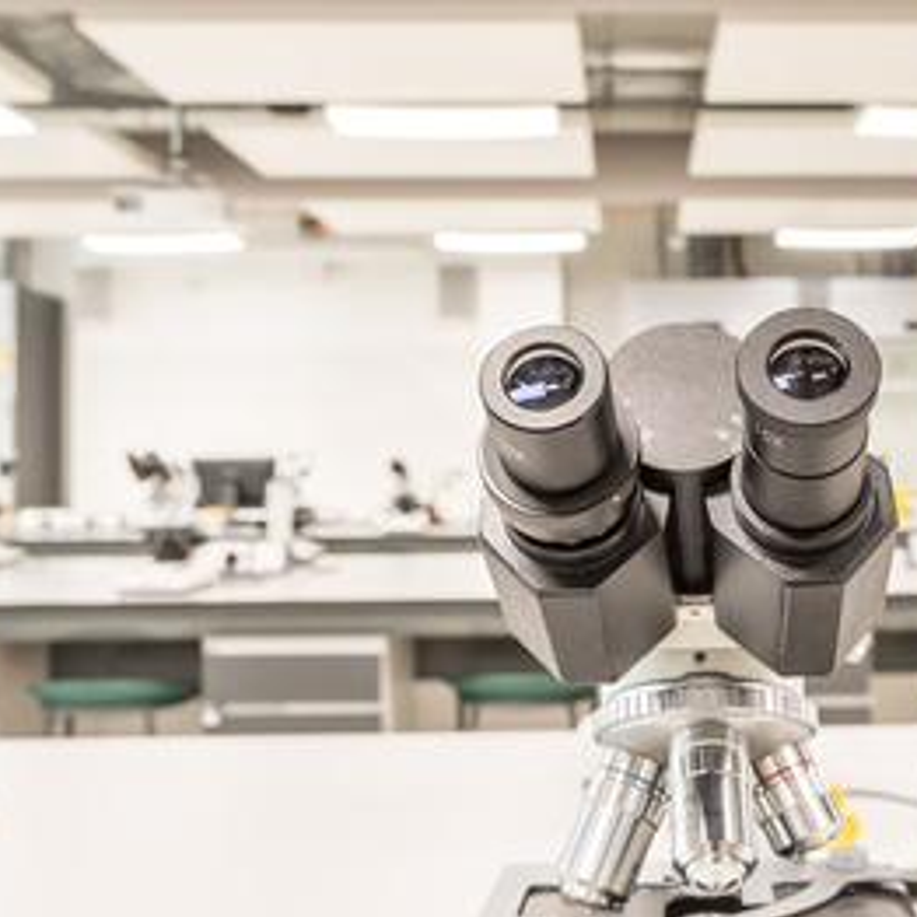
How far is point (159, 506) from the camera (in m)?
3.203
